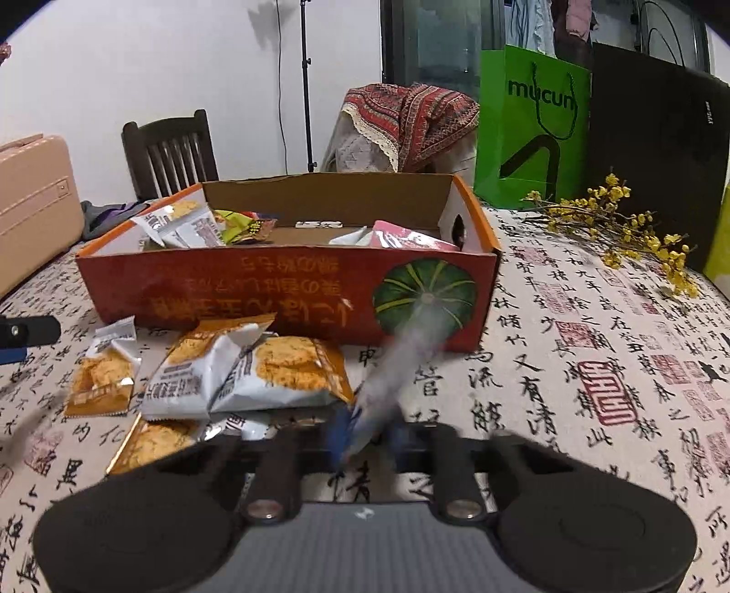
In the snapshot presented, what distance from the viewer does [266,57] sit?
124.2cm

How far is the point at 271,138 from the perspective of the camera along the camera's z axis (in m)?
1.48

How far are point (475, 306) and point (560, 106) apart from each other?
0.46 m

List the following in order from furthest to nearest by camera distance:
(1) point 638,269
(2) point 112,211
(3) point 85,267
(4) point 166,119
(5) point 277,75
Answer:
(5) point 277,75 → (4) point 166,119 → (2) point 112,211 → (1) point 638,269 → (3) point 85,267

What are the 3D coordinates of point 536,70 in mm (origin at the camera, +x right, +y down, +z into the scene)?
(256, -388, 353)

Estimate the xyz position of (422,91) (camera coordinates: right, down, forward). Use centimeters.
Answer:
(18.9, -80.4, 93.9)

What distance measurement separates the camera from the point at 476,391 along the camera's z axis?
0.19 m

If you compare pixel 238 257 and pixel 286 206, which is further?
pixel 286 206

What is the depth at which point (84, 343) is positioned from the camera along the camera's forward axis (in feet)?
0.75

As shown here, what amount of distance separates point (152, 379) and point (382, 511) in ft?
0.54

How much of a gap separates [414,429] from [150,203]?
84.5cm

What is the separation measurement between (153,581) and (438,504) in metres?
0.05

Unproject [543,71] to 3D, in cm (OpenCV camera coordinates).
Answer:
(26.9, -39.0, 35.1)

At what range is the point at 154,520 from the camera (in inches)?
1.75

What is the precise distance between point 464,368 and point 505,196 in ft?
1.29

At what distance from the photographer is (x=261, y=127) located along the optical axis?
1390 mm

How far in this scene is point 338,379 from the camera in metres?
0.18

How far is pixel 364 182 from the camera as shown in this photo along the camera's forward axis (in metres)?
0.37

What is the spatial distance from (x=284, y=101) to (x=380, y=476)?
1.82 meters

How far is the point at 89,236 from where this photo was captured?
0.48 metres

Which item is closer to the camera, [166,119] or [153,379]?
[153,379]

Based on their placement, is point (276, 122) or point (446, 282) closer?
point (446, 282)

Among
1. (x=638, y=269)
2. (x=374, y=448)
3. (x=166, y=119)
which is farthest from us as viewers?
(x=166, y=119)
